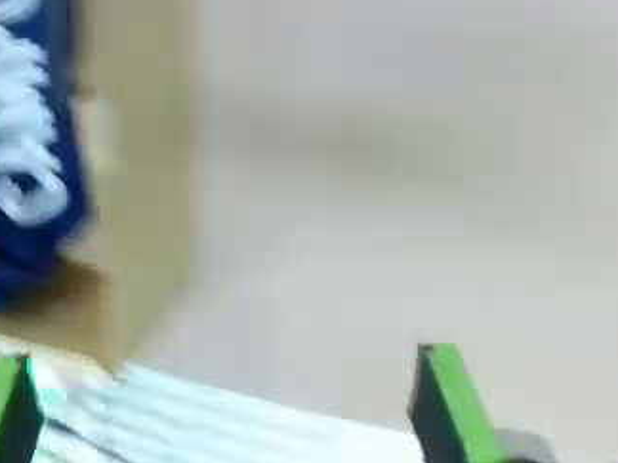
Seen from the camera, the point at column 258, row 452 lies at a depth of 626 mm.
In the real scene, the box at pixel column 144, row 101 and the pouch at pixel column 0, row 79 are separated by 75 mm, point to point.
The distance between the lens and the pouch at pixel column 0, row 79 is 286 mm.
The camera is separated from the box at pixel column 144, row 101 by 274 mm.
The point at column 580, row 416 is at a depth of 348 mm.
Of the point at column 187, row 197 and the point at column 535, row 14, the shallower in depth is the point at column 535, row 14.
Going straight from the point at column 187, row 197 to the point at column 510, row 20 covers 176 mm.
